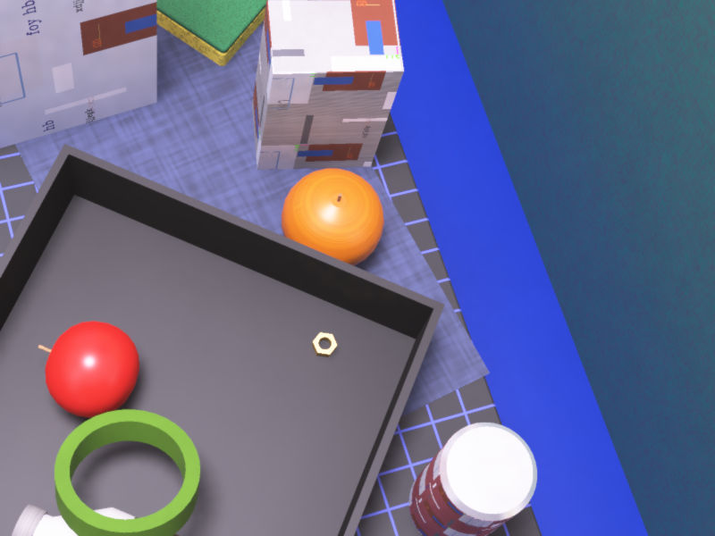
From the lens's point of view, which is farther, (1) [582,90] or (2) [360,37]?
(1) [582,90]

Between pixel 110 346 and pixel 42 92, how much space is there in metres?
0.20

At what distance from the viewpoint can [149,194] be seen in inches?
37.76

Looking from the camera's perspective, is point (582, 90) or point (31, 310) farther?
point (582, 90)

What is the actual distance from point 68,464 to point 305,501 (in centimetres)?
18.3

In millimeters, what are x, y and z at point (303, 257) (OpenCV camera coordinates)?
(-39, -7, 955)

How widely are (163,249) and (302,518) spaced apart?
23.3 cm

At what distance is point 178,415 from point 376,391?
15.0cm

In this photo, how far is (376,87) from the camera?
93.9 cm

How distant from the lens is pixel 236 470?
0.96 metres

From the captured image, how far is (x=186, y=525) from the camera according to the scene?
937 mm

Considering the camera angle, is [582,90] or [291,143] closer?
[291,143]

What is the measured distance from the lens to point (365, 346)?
1005 mm

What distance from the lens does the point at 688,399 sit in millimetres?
1435

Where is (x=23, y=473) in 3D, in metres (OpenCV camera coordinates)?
(-0.238, 0.146, 0.934)

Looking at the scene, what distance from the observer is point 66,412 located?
0.95 meters

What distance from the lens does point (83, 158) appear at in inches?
37.41
